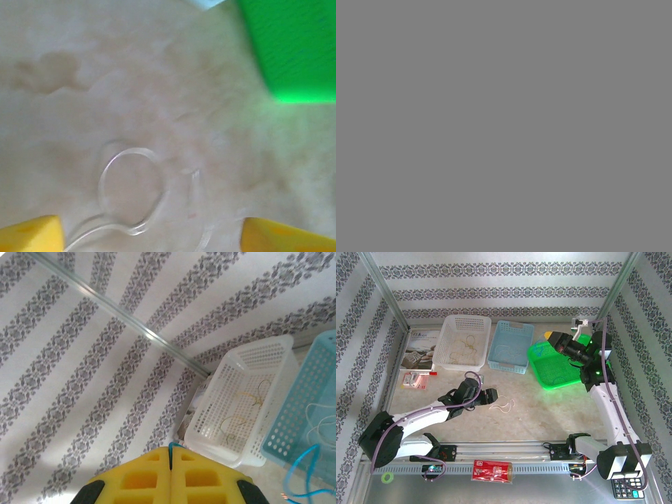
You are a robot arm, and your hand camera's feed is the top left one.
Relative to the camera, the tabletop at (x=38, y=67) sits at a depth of 159 millimeters.
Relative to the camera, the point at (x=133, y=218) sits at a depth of 186 millimeters.
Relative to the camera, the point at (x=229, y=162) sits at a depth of 264 millimeters.
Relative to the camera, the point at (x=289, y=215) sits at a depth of 322 millimeters.
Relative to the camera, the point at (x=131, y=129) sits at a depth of 196 millimeters.
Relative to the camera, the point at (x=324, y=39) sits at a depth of 246 millimeters.
